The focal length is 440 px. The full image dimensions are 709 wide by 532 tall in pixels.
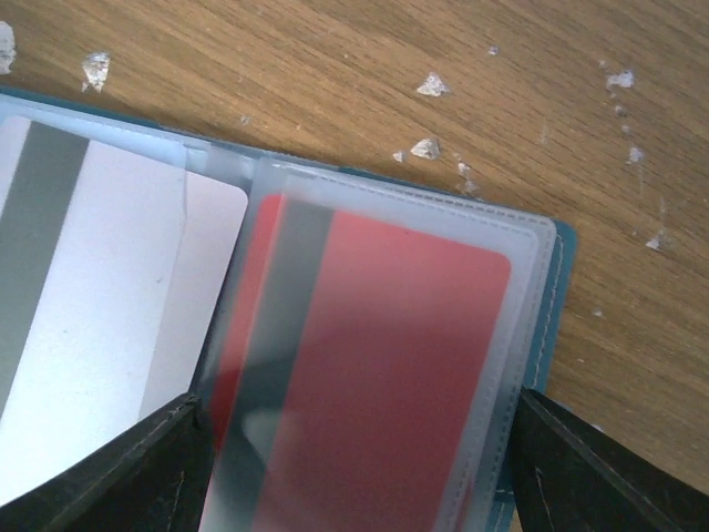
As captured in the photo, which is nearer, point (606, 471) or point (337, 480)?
point (606, 471)

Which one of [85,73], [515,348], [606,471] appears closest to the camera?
[606,471]

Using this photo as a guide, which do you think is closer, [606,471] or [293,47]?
[606,471]

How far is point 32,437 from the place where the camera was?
93 mm

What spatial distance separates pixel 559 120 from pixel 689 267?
0.154 feet

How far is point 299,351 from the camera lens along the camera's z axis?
0.088m

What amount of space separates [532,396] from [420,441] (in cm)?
2.5

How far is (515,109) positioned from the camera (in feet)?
0.338

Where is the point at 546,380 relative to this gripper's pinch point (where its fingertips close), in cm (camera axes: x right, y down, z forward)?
(4.5, -0.6, 0.8)

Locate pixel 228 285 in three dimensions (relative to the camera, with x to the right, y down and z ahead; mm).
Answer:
(-27, 4, 90)

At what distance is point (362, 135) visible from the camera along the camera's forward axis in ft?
0.340

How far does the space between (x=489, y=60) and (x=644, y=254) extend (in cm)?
5.9

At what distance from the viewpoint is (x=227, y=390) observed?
3.52 inches

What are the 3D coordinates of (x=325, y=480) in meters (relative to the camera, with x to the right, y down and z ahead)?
(-0.006, 0.043, 0.088)

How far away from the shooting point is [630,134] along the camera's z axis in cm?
10.3

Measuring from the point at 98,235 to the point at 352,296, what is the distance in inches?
2.21

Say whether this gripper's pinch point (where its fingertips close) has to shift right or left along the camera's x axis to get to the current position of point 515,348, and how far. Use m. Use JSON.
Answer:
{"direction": "right", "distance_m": 0.031}

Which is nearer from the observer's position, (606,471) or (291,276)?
(606,471)

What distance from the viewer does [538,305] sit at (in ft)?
0.278

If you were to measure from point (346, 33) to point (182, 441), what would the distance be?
0.098m

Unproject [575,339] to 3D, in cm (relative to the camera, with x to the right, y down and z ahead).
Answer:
(5.2, 1.7, 10.3)

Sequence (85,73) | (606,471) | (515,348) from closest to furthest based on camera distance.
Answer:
(606,471)
(515,348)
(85,73)

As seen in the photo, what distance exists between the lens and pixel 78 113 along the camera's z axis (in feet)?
0.318

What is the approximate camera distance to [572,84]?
0.103 metres

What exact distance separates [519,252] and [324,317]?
0.041 m

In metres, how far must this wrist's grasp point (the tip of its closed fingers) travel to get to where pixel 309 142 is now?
0.064
